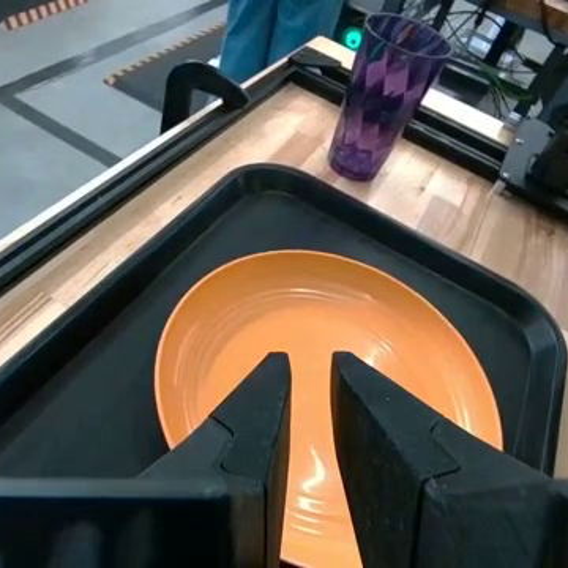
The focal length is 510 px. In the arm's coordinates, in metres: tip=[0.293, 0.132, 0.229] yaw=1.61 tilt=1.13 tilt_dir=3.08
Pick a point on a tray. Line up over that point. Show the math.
Tray: at (76, 363)
Going straight down, the gripper lands: below the image
Offset right in the image: about -0.100 m
Offset up in the image: about 0.147 m
Image right, in the arm's axes = (cos(yaw), sin(yaw)) = (cos(1.61), sin(1.61)) = (-0.039, 0.999)
Image up, in the arm's axes = (-sin(yaw), cos(yaw)) = (-0.999, -0.039)
Move = offset right * image right + offset up * image up = -0.100 * (-0.039, 0.999) + 0.147 * (-0.999, -0.039) = (-0.143, -0.106) m
New position = tip + move = (0.293, 0.132) + (-0.143, -0.106) = (0.150, 0.026) m
Length of the move = sqrt((-0.143)^2 + (-0.106)^2) = 0.178 m
Lined up before moving (within 0.02 m)? 0.178 >= 0.02, so no
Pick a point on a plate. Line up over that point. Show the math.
Plate: at (393, 347)
Going straight down, the gripper lands: below the image
Offset right in the image: about 0.142 m
Offset up in the image: about 0.196 m
Image right, in the arm's axes = (cos(yaw), sin(yaw)) = (cos(1.61), sin(1.61)) = (-0.039, 0.999)
Image up, in the arm's axes = (-sin(yaw), cos(yaw)) = (-0.999, -0.039)
Move = offset right * image right + offset up * image up = 0.142 * (-0.039, 0.999) + 0.196 * (-0.999, -0.039) = (-0.201, 0.134) m
New position = tip + move = (0.293, 0.132) + (-0.201, 0.134) = (0.092, 0.266) m
Length of the move = sqrt((-0.201)^2 + 0.134^2) = 0.242 m
Lined up before moving (within 0.02 m)? 0.242 >= 0.02, so no
